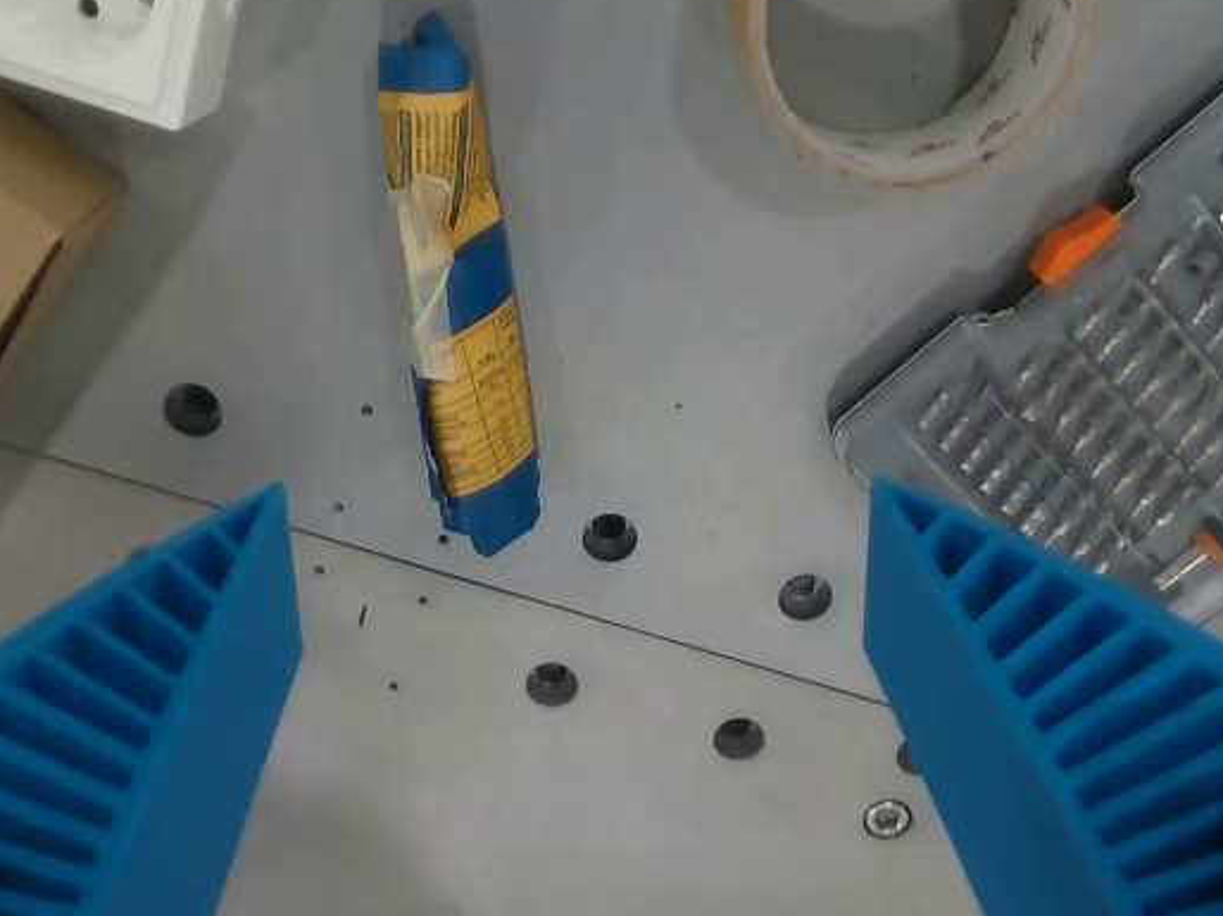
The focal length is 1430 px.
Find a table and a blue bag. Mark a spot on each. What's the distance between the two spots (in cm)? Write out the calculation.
Table: at (643, 331), depth ≈ 44.6 cm
Blue bag: at (453, 286), depth ≈ 40.6 cm
Gap in the image plane ≈ 5.6 cm
Depth gap = 44.6 - 40.6 = 4.0 cm
Straight-line distance = √(gap in the image plane² + depth gap²) = √(5.6² + 4.0²) = 6.9 cm
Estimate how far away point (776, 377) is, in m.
0.452
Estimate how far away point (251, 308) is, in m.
0.442
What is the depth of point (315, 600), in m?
0.486
